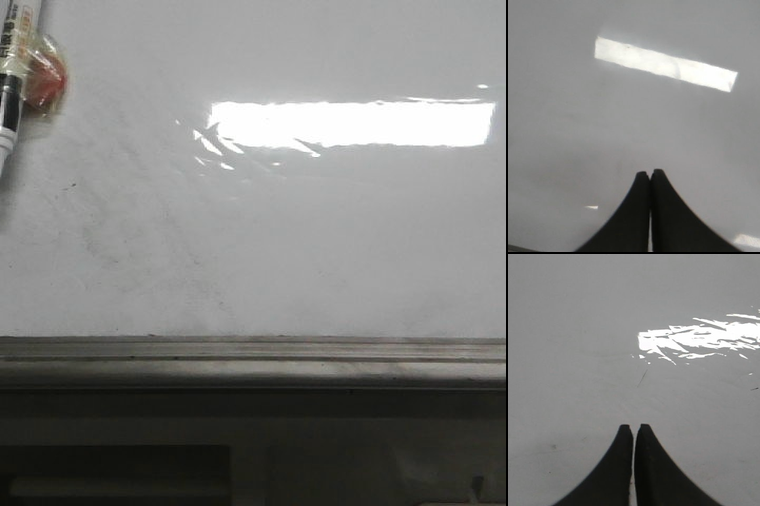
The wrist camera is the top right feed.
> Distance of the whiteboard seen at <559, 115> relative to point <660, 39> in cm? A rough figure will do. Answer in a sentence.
Measured point to point, point <660, 39> and the whiteboard seen at <559, 115> are 11 centimeters apart.
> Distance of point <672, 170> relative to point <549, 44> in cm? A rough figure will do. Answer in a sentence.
Measured point to point, point <549, 44> and point <672, 170> are 14 centimeters apart.
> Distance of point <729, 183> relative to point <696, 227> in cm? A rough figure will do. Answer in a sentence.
Measured point to point, point <696, 227> and point <729, 183> are 15 centimeters apart.
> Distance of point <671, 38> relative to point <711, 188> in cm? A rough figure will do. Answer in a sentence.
Measured point to point, point <711, 188> and point <671, 38> are 13 centimeters apart.
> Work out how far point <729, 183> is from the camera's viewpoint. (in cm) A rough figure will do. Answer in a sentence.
Point <729, 183> has a depth from the camera of 20 centimeters.
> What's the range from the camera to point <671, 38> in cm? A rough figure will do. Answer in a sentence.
The distance between the lens and point <671, 38> is 22 centimeters.
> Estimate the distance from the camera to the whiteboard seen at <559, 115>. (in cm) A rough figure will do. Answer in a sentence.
The whiteboard seen at <559, 115> appears at a camera distance of 20 centimeters.
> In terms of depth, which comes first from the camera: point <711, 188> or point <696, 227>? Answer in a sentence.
Measured from the camera, the closer of point <711, 188> and point <696, 227> is point <696, 227>.
